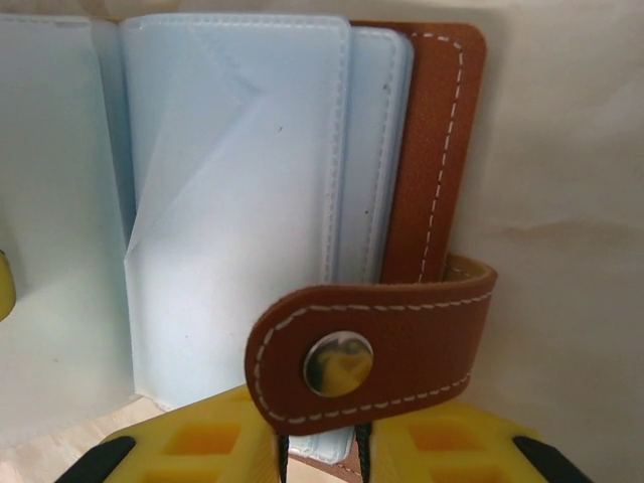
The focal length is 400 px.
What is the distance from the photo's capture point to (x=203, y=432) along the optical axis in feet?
0.229

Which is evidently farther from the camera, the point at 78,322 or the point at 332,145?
the point at 78,322

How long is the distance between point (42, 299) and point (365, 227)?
0.257 ft

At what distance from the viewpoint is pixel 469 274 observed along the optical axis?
0.075m

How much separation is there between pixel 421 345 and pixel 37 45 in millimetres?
96

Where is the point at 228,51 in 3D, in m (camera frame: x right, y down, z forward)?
(-0.018, -0.037, 0.075)

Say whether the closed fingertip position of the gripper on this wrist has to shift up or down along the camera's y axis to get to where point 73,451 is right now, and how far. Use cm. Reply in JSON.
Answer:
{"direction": "down", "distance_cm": 4.7}

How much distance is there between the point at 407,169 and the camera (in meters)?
0.073

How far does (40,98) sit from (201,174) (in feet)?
0.124

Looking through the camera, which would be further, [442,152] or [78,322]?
[78,322]

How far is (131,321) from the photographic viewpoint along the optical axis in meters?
0.108

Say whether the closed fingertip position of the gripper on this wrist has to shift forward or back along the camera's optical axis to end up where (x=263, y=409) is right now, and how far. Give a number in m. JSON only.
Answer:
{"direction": "back", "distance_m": 0.035}

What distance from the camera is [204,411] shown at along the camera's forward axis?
0.239 feet

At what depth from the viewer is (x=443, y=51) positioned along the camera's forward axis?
67 millimetres

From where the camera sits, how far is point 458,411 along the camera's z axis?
0.236ft

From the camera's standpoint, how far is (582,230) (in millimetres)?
70

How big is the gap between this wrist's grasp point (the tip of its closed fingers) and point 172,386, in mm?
43

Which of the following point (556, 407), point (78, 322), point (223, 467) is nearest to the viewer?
point (223, 467)

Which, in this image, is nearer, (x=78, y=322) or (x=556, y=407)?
(x=556, y=407)

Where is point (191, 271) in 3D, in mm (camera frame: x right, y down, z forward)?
(-31, 6, 93)

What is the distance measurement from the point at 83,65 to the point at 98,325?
63mm

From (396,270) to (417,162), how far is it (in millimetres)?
21

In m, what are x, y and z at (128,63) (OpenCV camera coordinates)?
(-0.044, -0.041, 0.089)

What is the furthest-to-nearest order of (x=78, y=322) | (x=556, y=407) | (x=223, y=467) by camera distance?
(x=78, y=322), (x=556, y=407), (x=223, y=467)

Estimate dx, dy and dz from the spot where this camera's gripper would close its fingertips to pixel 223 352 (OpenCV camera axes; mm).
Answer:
(-24, -10, 1)

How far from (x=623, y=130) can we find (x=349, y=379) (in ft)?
0.198

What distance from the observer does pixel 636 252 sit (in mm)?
67
